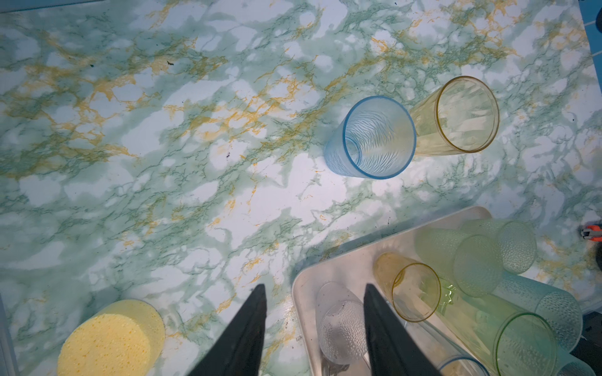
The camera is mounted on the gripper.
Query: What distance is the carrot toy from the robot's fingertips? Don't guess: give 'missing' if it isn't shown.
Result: missing
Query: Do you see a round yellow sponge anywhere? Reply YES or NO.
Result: YES.
